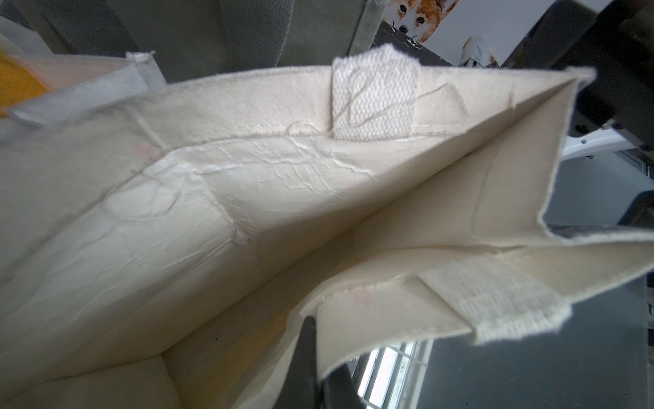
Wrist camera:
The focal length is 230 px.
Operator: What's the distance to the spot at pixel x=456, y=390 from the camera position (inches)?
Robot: approx. 13.6 in
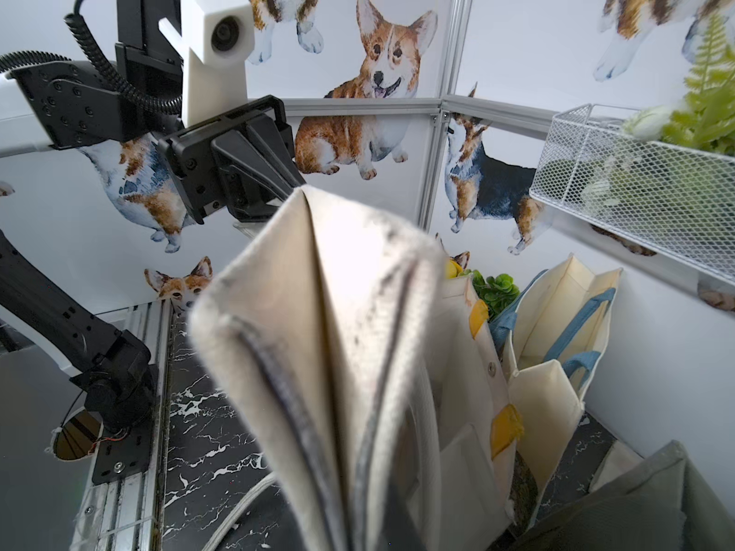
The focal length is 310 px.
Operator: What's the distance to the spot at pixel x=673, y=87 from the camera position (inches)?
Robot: approx. 17.7 in
